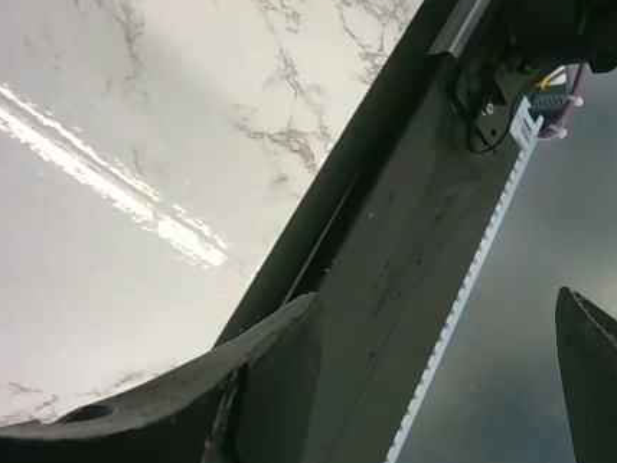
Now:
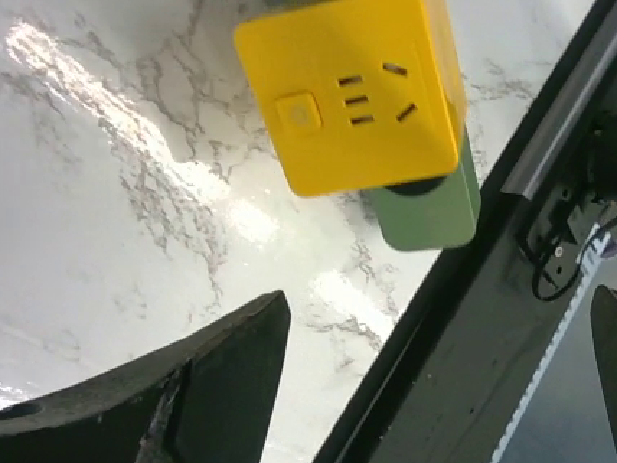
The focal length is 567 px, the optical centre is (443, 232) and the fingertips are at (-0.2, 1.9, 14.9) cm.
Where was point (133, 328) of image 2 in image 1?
[47, 76]
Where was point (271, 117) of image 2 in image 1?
out of view
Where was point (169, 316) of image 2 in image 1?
[87, 76]
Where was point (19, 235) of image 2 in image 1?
out of view
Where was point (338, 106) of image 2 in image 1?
out of view
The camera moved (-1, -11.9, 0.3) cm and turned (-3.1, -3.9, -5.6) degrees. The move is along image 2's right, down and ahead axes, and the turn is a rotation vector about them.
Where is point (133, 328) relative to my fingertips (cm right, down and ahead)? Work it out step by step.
Same point in image 1: (47, 76)
Lens distortion: small
With the camera's turn undone = (47, 76) rotated by (3.1, 3.9, 5.6) degrees = (113, 15)
Parallax in y = 15 - 328 = -313 px
Pixels from centre = 15 - 232 = -217 px
Depth = (focal length * move down - pixels from centre * move ahead) / parallax = (567 * (-11.9) - (-217) * 0.3) / (-313) = (-6747.3 - (-65.1)) / (-313) = -6682.2 / (-313) = 21.3 cm
Right of the camera ≈ -11.8 cm
Down from the camera ≈ 3.6 cm
From the fingertips = (right, down, depth) - fingertips = (-11.8, 3.6, 21.3) - (-0.2, 1.9, 14.9) = (-11.6, 1.7, 6.4) cm
Between the fingers? no
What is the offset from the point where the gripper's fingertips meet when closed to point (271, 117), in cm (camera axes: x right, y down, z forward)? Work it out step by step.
Same point in image 1: out of view, so can't triangulate
Estimated depth ≈ 17.0 cm
Right of the camera = (x - centre x) * depth / focal length = (271 - 443) * 17.0 / 567 = -5.2 cm
Down from the camera = (y - centre y) * depth / focal length = (117 - 232) * 17.0 / 567 = -3.4 cm
From the fingertips = (right, down, depth) - fingertips = (-5.2, -3.4, 17.0) - (-0.2, 1.9, 14.9) = (-5.0, -5.3, 2.1) cm
Between the fingers? no
